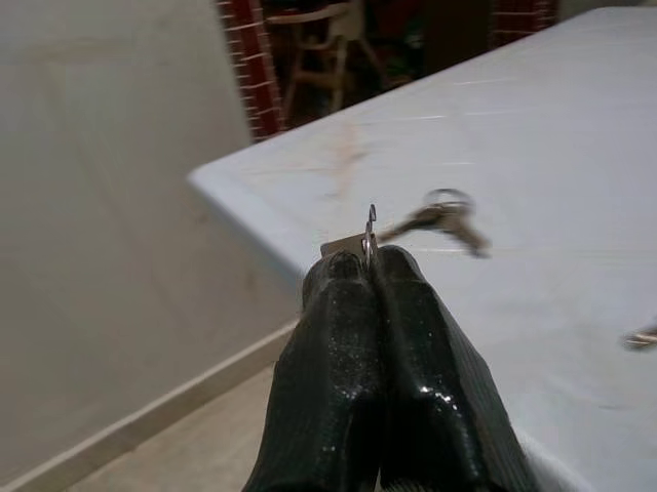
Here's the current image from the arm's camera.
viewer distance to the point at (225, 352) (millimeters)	1003
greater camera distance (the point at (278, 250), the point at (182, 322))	point at (182, 322)
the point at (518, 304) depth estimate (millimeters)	207
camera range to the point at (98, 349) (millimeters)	840
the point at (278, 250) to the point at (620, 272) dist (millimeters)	197
